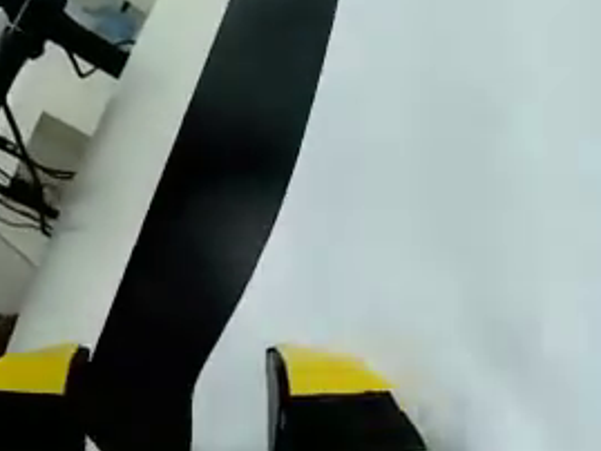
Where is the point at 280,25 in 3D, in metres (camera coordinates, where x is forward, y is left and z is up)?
(0.218, 0.007, 0.097)

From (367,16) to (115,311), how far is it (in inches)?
7.05

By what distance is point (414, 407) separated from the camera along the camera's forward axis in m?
0.10

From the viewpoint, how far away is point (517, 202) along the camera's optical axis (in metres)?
0.10

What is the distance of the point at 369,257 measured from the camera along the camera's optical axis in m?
0.12

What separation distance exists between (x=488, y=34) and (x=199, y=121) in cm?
16.2

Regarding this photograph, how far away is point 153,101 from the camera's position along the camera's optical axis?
31.1cm

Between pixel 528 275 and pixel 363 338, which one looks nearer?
pixel 528 275

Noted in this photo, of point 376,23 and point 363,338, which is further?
point 376,23

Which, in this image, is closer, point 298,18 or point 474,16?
point 474,16

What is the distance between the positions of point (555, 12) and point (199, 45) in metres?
0.24

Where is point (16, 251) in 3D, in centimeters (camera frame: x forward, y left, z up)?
(134.4, 91.0, -11.1)

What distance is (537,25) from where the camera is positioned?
0.11m

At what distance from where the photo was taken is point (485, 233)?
102 millimetres

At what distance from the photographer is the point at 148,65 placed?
359 mm

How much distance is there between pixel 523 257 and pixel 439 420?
3.7 cm

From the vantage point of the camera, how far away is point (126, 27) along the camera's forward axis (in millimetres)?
3416
